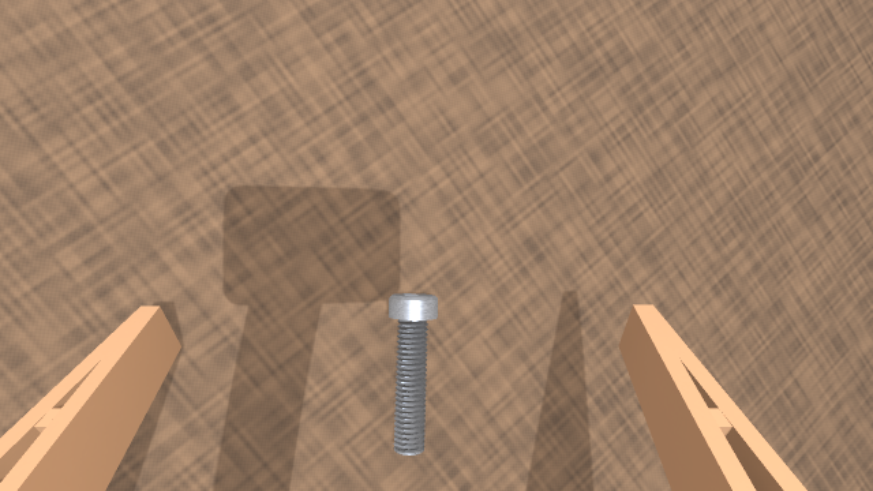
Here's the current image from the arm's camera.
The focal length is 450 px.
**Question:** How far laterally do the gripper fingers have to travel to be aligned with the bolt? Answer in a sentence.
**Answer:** The side-to-side move that centers the gripper on the bolt is 0.1 inches right.

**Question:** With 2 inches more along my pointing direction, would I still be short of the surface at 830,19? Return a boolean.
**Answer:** true

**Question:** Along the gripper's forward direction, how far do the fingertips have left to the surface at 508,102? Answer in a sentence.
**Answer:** The forward distance from the fingertips along the gripper's pointing direction to the surface at 508,102 is 2.3 inches.

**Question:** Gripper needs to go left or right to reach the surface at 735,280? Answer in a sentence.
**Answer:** Measured against the claw, the surface at 735,280 lies right.

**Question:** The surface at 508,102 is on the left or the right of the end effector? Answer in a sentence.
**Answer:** With the gripper as reference, the surface at 508,102 sits to the right.

